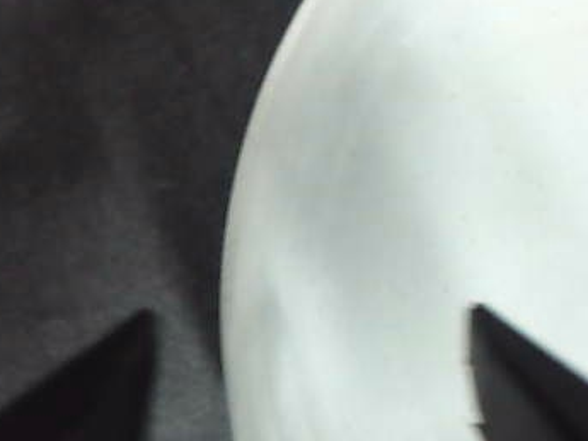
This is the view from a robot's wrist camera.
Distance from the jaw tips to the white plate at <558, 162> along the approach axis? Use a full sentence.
In the gripper's forward direction, the gap from the tips to the white plate at <558, 162> measures 7.1 centimeters.
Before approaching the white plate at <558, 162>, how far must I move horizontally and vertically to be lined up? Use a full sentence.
Lining up the fingers on the white plate at <558, 162> means moving them 5.9 centimeters right and 0.0 centimeters up.
